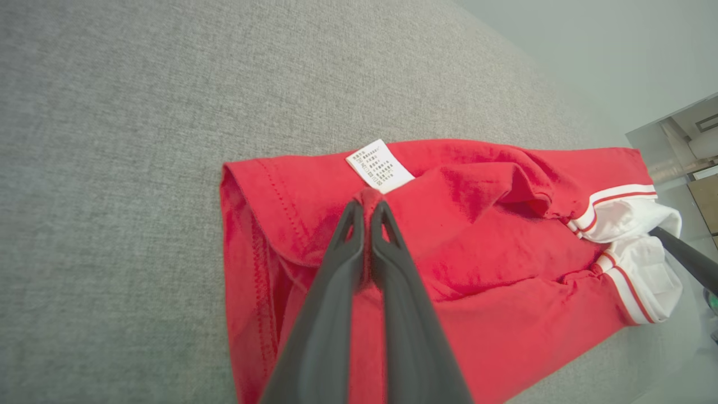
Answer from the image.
Of the label @ [380, 166] and the spot at [165, 343], the camera is farther from the label @ [380, 166].
The spot at [102, 276] sits 0.091 m from the camera.
The spot at [318, 152] has a depth from the camera of 0.144 m.
Seen from the camera, the spot at [636, 252] lies at a depth of 0.227 m.
From where the picture was taken, the spot at [506, 206] is about 0.207 m away.
The spot at [473, 255] and the spot at [304, 267] differ in depth, and the closer of them is the spot at [304, 267].
Measured point to point, the spot at [473, 255] and the label @ [380, 166] are 0.086 m apart.
